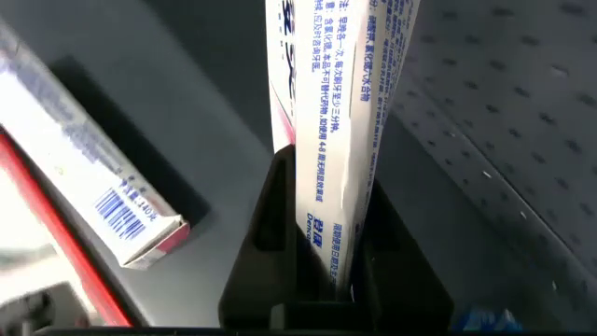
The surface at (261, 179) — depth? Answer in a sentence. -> The distance from the camera to the surface at (261, 179) is 252 millimetres.
